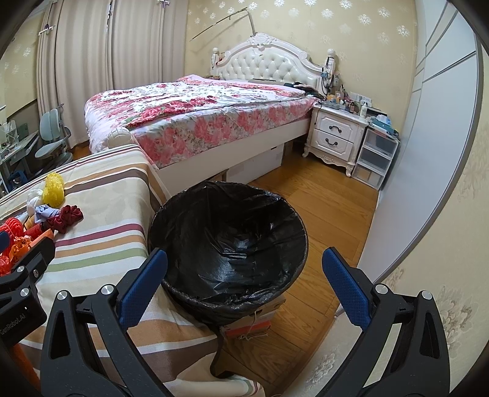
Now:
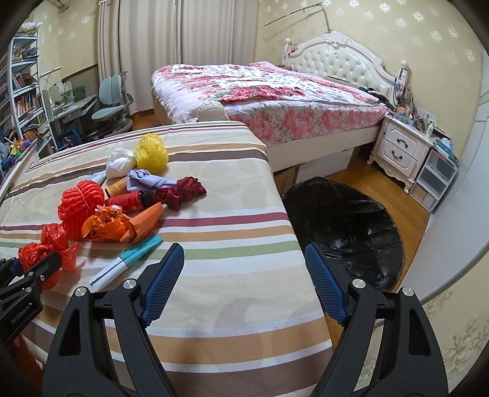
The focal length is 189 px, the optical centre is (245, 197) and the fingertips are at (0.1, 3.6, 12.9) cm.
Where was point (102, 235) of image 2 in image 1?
[19, 258]
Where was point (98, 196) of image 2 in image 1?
[17, 229]
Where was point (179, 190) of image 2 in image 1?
[62, 217]
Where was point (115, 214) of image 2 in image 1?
[24, 241]
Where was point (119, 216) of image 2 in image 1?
[27, 243]
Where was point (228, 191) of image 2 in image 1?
[99, 211]
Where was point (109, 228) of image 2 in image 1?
[22, 252]
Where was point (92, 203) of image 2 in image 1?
[14, 235]
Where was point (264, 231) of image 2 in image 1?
[115, 242]
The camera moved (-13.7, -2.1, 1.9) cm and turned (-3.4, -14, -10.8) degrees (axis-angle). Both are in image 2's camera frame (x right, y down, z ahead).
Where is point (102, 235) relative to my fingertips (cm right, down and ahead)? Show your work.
In image 1: (19, 258)
Lens distortion: too large to triangulate
Depth by eye ~ 15.4 cm
Right of the camera ~ -15.0 cm
Down from the camera ~ 4.1 cm
Offset = (right, down, depth) - fingertips = (-15.0, 4.1, 15.4) - (0.1, 3.6, 12.9) = (-15.1, 0.5, 2.5) cm
Between the fingers? no
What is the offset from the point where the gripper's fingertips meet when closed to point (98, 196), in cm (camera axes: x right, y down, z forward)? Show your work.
In image 1: (17, 229)
Lens distortion: too large to triangulate
Depth by eye ~ 17.5 cm
Right of the camera ~ -17.5 cm
Down from the camera ~ -0.1 cm
Offset = (right, down, depth) - fingertips = (-17.5, -0.1, 17.5) - (0.1, 3.6, 12.9) = (-17.6, -3.7, 4.6) cm
Between the fingers? no
